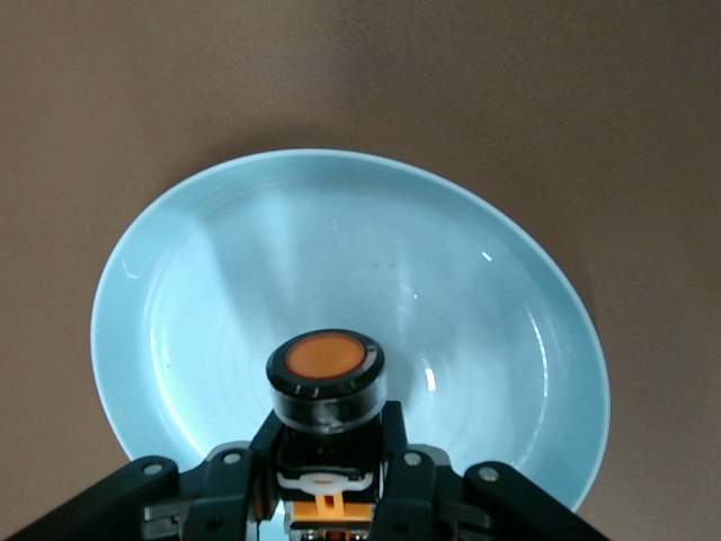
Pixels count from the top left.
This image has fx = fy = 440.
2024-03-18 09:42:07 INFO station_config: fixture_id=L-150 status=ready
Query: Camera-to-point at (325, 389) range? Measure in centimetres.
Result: 11.8 cm, roughly.
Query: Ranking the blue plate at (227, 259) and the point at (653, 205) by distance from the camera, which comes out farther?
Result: The blue plate at (227, 259) lies farther out.
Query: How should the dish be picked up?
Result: Gently, by its rim, keeping it level.
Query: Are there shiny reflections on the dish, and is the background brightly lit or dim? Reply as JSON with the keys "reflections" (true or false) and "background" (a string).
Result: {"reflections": true, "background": "dim"}
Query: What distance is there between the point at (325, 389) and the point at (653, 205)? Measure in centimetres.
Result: Roughly 11.1 cm.
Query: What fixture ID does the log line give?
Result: The fixture ID in the log line is L-150.
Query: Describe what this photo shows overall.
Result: A shiny, pale blue round dish sits on a plain brown surface. In front of it, at the bottom of the view, is a black gripper with a round part in the middle that has an orange top. Nothing appears to be resting in the dish apart from reflections and shadows.
